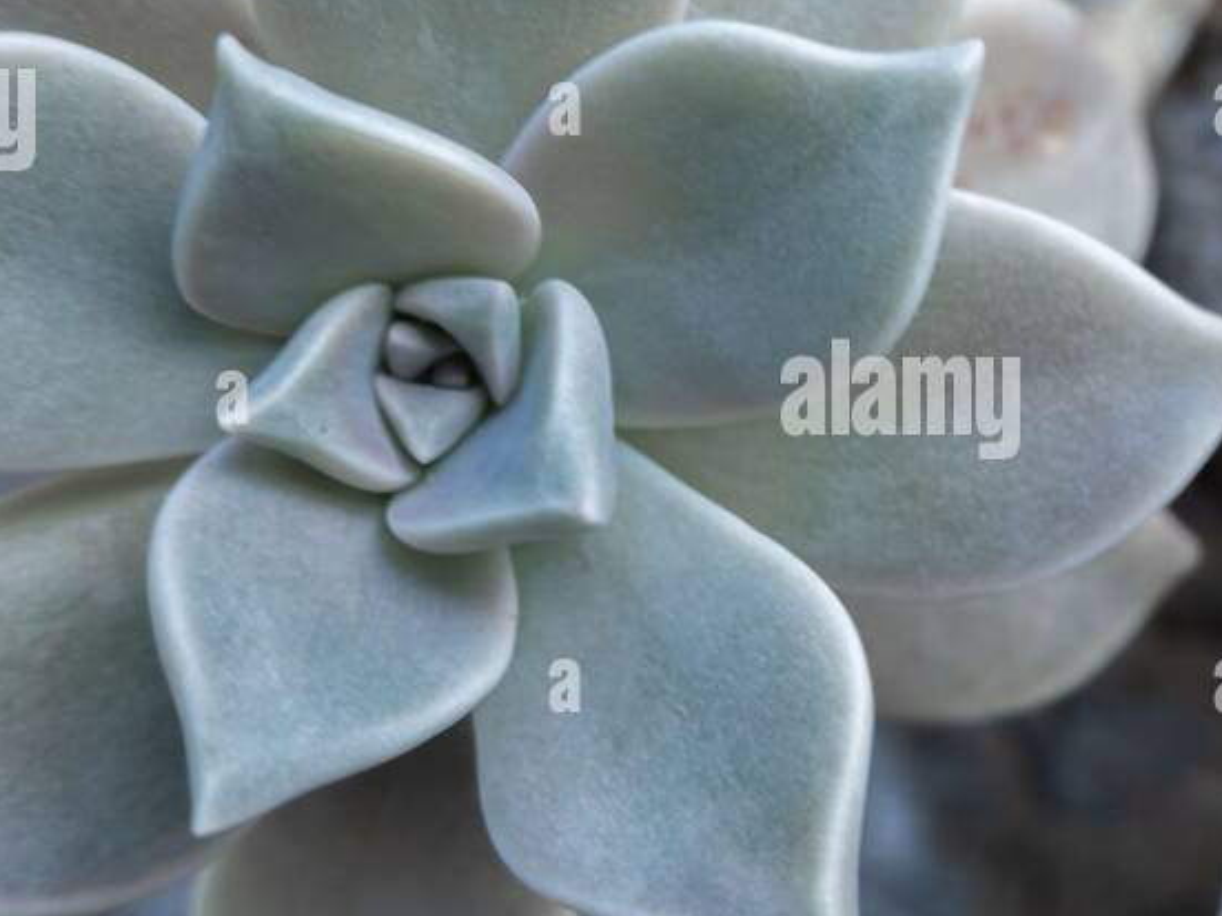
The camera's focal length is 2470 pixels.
What's the distance between the succulent rosette seen at (x=422, y=336) and the thick fleshy leaf seen at (x=994, y=420)? Reply in plain English.
0.03 metres or so.

Give me the depth of the central bud of rosette seen at (x=449, y=409). Reply in plain English.
Looks like 0.14 metres.

Can you tell how far pixel (x=540, y=318) is from the camera? Reply in plain English.
Depth: 0.14 metres.

Measure how far pixel (x=803, y=209) and pixel (x=540, y=318) are from each other. Reply in plain English.
Somewhere around 0.02 metres.

Depth of pixel (x=83, y=704) from the viewer? Reply in plain English.
I'd estimate 0.14 metres.

Find the depth of the thick fleshy leaf seen at (x=994, y=420). Reply in plain English.
Roughly 0.14 metres from the viewpoint.

what depth is the succulent rosette seen at (x=422, y=336) at
Reply in plain English.
That's 0.14 metres.

